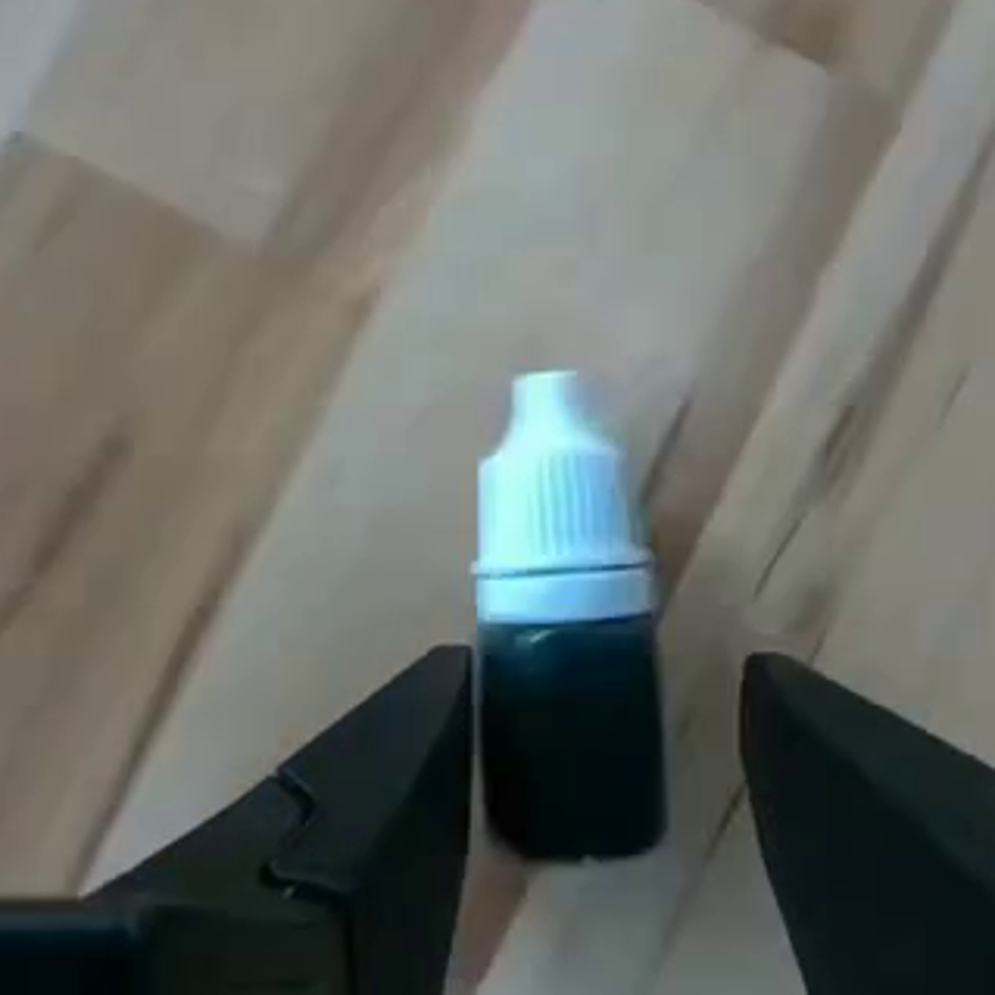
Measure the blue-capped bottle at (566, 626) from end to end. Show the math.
Physical size ~ 5.0 cm
Endpoints: (556, 372), (577, 858)
Apparent size = sqrt((577 - 556)**2 + (858 - 372)**2) = 486 px
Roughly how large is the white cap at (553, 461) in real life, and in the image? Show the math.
Physical size ~ 2.7 cm
Endpoints: (546, 372), (567, 620)
Apparent size = sqrt((567 - 546)**2 + (620 - 372)**2) = 249 px
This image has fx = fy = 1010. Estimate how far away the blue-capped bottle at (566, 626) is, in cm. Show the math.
Depth = focal length * physical size / apparent size = 1010 * 5.0 / 486 = 10.4 cm
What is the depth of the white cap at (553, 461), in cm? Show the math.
Depth = focal length * physical size / apparent size = 1010 * 2.7 / 249 = 11.0 cm
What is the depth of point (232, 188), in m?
0.109
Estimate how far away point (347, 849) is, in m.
0.063
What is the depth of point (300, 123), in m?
0.110
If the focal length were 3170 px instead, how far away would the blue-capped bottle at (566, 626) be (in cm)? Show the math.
Depth = focal length * physical size / apparent size = 3170 * 5.0 / 486 = 32.6 cm
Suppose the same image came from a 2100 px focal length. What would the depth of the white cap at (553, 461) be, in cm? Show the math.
Depth = focal length * physical size / apparent size = 2100 * 2.7 / 249 = 22.8 cm
